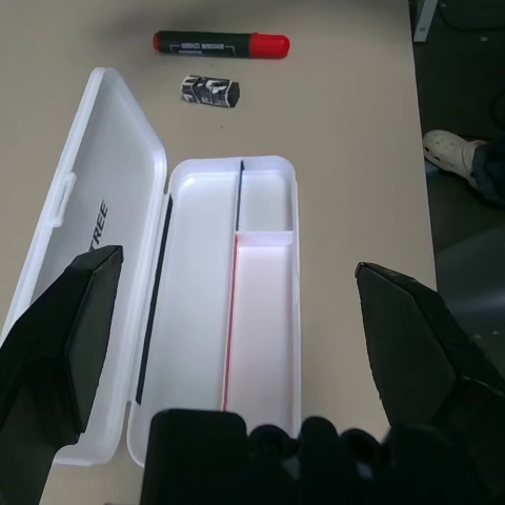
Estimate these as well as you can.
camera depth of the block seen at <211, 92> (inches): 13
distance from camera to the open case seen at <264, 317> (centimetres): 24
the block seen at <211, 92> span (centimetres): 5
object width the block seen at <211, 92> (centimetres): 2
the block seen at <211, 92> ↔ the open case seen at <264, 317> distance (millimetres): 191
